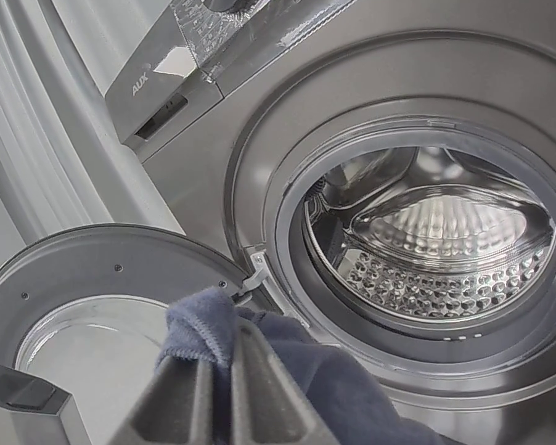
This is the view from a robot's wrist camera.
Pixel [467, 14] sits 179 mm from the camera.
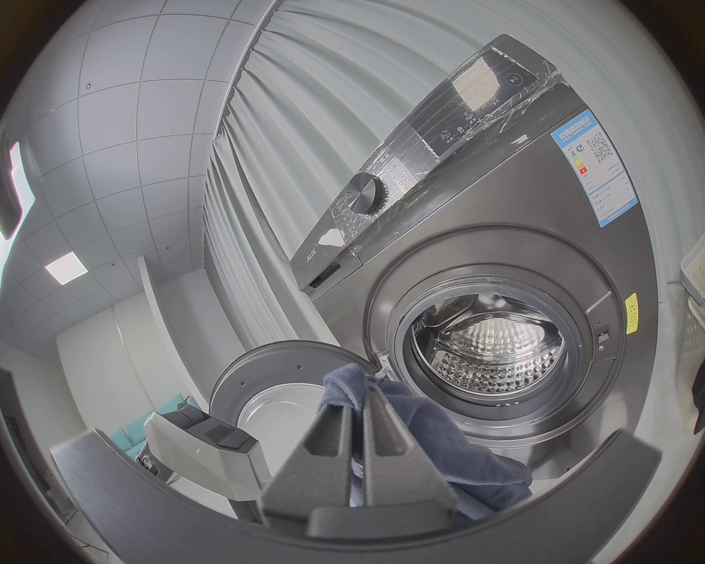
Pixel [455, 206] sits 204 mm from the camera.
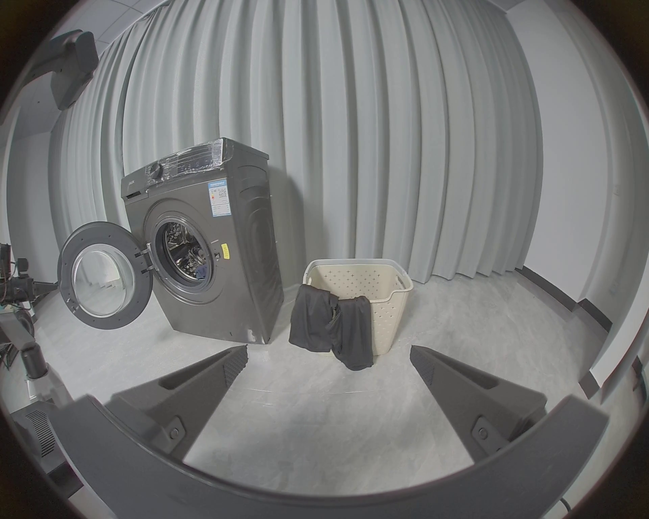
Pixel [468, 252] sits 1138 mm from the camera.
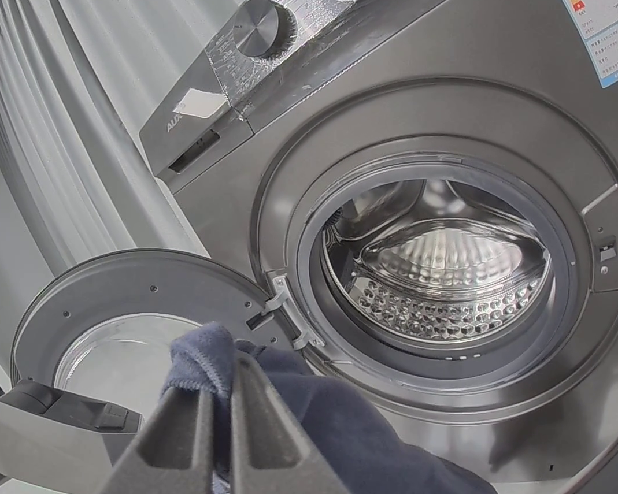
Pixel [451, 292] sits 636 mm from the camera.
